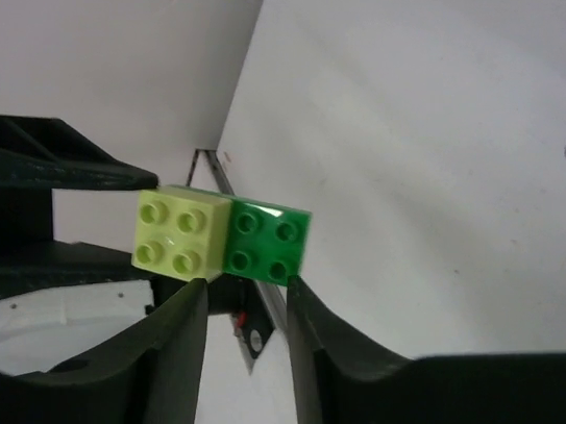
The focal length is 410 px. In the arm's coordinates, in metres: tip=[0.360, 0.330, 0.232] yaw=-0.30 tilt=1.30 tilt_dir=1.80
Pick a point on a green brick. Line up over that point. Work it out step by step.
Green brick: pixel (268, 239)
Going straight down, the gripper lands at: (550, 278)
Error right in the image: about -0.006 m
Error up in the image: about 0.018 m
Image right, in the arm's axes = (cos(yaw), sin(yaw)) = (cos(-0.30), sin(-0.30)) = (0.955, -0.296)
Image up, in the arm's axes = (-sin(yaw), cos(yaw)) = (0.296, 0.955)
Move = error right * image right + error up * image up = -0.006 * (0.955, -0.296) + 0.018 * (0.296, 0.955) = (0.000, 0.019) m
New position = tip + move = (0.360, 0.330) + (0.000, 0.019) = (0.360, 0.349) m
Length of the move = sqrt(0.000^2 + 0.019^2) = 0.019 m
Already lined up (within 0.02 m)? 0.019 < 0.02, so yes
